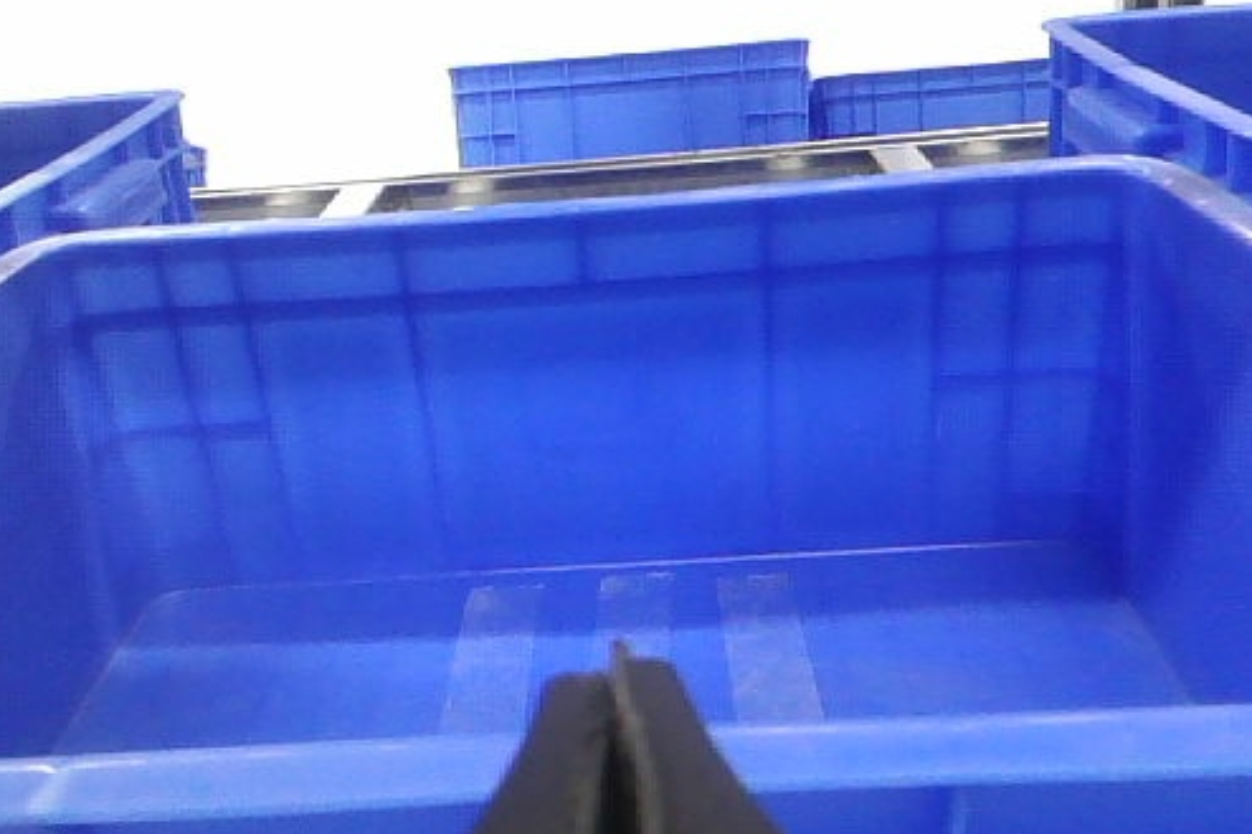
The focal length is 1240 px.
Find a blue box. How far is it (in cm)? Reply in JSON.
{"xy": [738, 95], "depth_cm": 148.5}
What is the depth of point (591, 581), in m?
0.520
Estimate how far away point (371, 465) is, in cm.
51.2
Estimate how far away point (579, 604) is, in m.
0.507
